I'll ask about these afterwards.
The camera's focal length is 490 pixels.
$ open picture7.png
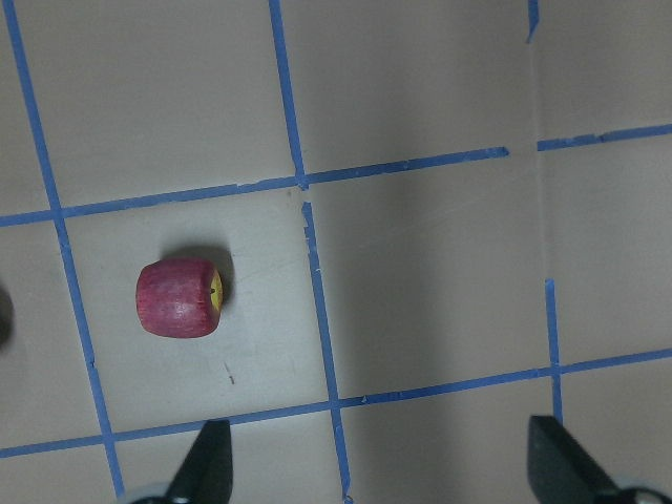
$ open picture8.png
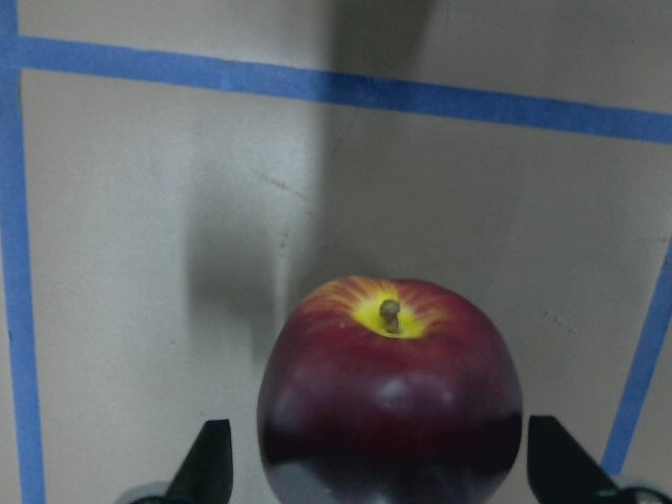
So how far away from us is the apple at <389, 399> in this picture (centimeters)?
Approx. 13.0 centimetres.
